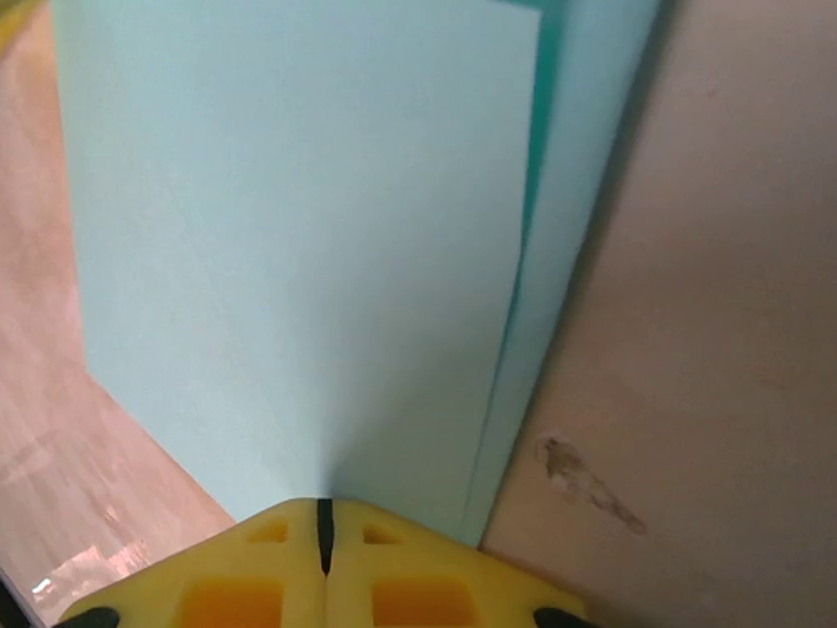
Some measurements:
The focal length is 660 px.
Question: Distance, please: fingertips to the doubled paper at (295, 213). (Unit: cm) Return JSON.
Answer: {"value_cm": 4.6}

